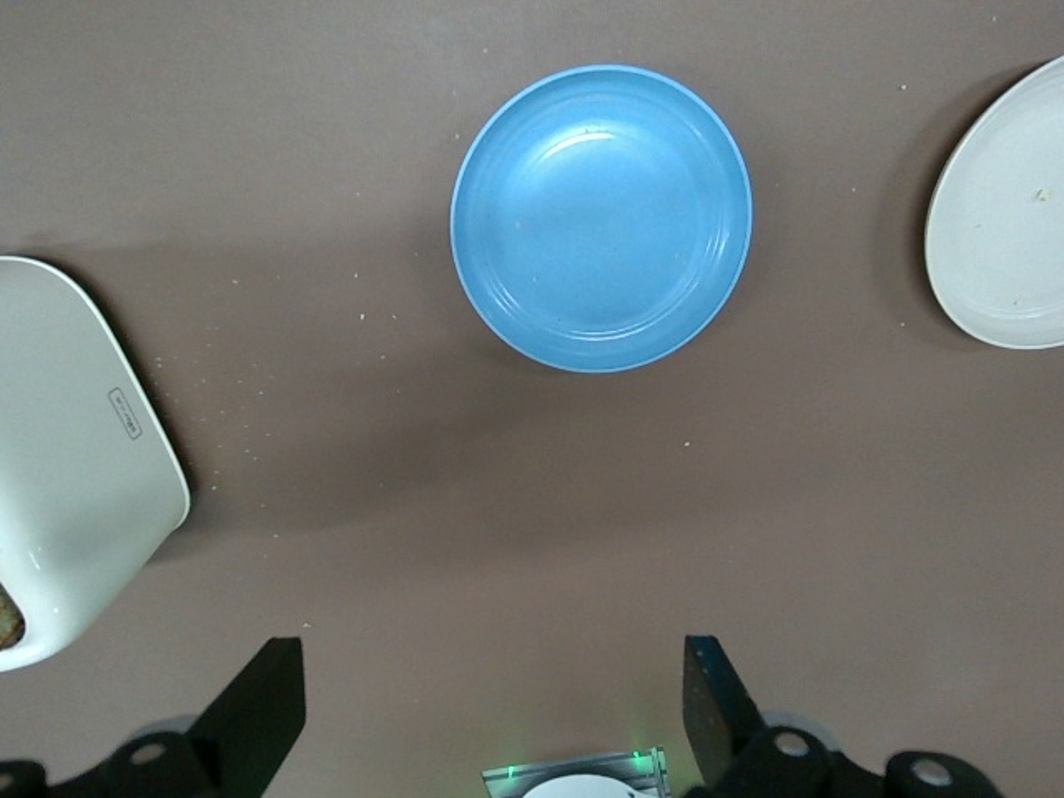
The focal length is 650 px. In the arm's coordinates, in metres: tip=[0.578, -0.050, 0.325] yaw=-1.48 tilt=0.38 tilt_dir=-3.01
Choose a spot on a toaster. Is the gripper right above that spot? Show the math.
Toaster: at (67, 449)
Where the gripper would land: (513, 289)
Offset right in the picture ≈ -0.274 m
Offset up in the picture ≈ -0.065 m
Picture right, in the arm's axes = (cos(yaw), sin(yaw)) = (cos(-1.48), sin(-1.48)) = (0.091, -0.996)
Picture up, in the arm's axes = (-sin(yaw), cos(yaw)) = (0.996, 0.091)
Move = offset right * picture right + offset up * picture up = -0.274 * (0.091, -0.996) + (-0.065) * (0.996, 0.091) = (-0.090, 0.267) m
Goal = tip + move = (0.578, -0.050) + (-0.090, 0.267) = (0.488, 0.217) m
Length of the move = sqrt((-0.090)^2 + 0.267^2) = 0.282 m
Lined up (within 0.02 m)? 0.282 >= 0.02, so no
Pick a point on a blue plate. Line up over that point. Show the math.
Blue plate: at (600, 216)
Where the gripper would land: (513, 289)
Offset right in the picture ≈ 0.061 m
Offset up in the picture ≈ 0.048 m
Picture right, in the arm's axes = (cos(yaw), sin(yaw)) = (cos(-1.48), sin(-1.48)) = (0.091, -0.996)
Picture up, in the arm's axes = (-sin(yaw), cos(yaw)) = (0.996, 0.091)
Move = offset right * picture right + offset up * picture up = 0.061 * (0.091, -0.996) + 0.048 * (0.996, 0.091) = (0.053, -0.056) m
Goal = tip + move = (0.578, -0.050) + (0.053, -0.056) = (0.631, -0.106) m
Length of the move = sqrt(0.053^2 + (-0.056)^2) = 0.077 m
Lined up before the move (within 0.02 m)? 0.077 >= 0.02, so no
